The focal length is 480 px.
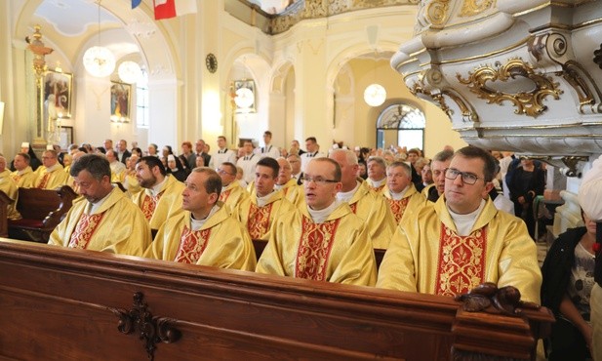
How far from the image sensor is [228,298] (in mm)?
2141

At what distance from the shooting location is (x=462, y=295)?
66.6 inches

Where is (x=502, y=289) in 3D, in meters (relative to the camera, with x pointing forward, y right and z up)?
(1.64, 0.69, -0.37)

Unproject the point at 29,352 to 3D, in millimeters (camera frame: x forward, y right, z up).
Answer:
(2639, -1486, -944)

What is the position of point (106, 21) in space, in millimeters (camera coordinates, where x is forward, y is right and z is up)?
(17297, -6974, 5695)

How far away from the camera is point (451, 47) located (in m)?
3.40

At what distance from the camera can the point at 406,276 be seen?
102 inches

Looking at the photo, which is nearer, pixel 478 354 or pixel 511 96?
pixel 478 354

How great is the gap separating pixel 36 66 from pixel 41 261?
31.4 ft

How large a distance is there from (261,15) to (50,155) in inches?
411

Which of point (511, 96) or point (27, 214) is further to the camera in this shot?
point (27, 214)

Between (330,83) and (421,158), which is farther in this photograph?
(330,83)

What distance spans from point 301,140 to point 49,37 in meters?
10.4

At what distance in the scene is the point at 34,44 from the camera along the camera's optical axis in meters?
10.4

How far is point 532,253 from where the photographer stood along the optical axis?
2436mm

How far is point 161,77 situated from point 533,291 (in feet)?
43.2

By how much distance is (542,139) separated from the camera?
3627 millimetres

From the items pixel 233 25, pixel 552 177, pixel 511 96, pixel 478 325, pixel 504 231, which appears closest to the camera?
pixel 478 325

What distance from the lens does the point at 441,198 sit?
2779 millimetres

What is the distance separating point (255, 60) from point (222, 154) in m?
6.42

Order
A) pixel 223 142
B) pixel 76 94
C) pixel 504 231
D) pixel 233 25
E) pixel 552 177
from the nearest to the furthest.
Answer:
pixel 504 231
pixel 552 177
pixel 223 142
pixel 233 25
pixel 76 94

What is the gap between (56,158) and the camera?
9.16m

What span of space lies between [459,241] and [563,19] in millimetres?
1330
